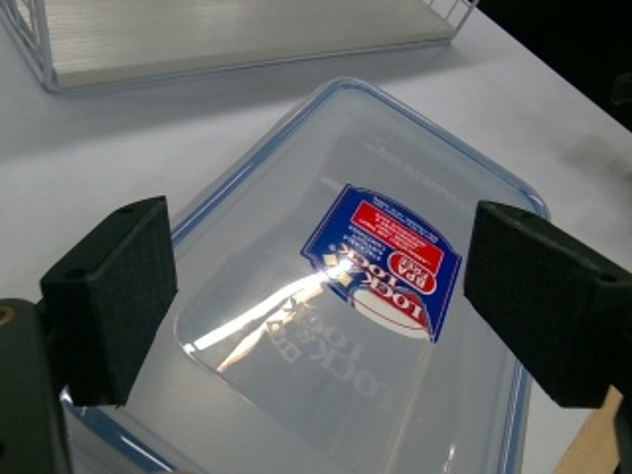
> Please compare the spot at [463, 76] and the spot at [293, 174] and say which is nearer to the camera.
the spot at [293, 174]
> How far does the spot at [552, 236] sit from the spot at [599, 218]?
33.7 centimetres
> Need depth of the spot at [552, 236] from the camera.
9.0 centimetres
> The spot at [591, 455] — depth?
22.1 centimetres
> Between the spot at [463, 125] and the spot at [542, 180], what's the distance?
8.1 centimetres
